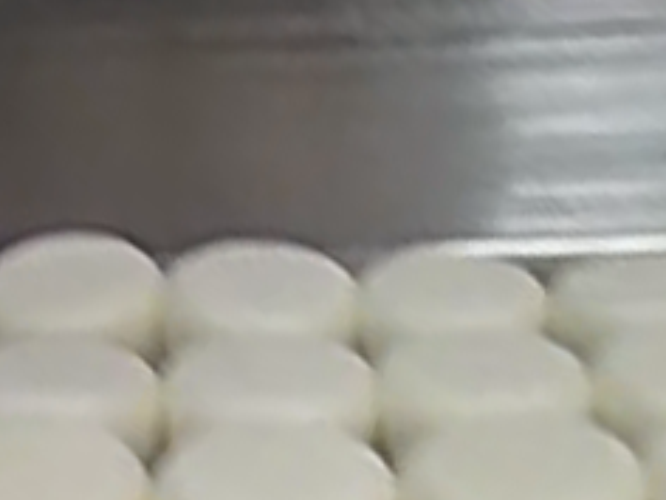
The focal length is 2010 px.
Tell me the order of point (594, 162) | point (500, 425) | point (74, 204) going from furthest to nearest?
point (74, 204) > point (594, 162) > point (500, 425)

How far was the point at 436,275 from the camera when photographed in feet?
3.40

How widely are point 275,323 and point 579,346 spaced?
164 mm

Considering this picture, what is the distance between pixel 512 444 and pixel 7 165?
55.4cm

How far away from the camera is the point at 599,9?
112.9 centimetres

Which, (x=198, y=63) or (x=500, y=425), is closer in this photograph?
(x=500, y=425)

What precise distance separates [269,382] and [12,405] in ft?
0.44

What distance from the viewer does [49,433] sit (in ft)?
2.89

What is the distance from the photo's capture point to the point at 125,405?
893mm

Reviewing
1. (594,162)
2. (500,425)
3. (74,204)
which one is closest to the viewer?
(500,425)

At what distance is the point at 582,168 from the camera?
114.3cm

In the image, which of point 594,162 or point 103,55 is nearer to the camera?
point 594,162

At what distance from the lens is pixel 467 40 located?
124.7 cm

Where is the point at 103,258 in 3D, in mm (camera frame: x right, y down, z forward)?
(-121, 4, 1057)

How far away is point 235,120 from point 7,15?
336 mm

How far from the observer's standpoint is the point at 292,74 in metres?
1.21

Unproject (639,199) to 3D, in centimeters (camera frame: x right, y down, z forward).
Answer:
(16.6, -2.7, 111.4)

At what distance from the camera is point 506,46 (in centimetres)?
120.7

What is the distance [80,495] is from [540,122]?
40.5cm

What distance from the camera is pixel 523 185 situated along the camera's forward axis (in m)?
1.18

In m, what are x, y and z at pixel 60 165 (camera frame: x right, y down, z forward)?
(-0.179, -0.056, 1.320)

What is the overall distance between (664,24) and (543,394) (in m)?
0.27

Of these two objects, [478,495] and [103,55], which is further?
[103,55]
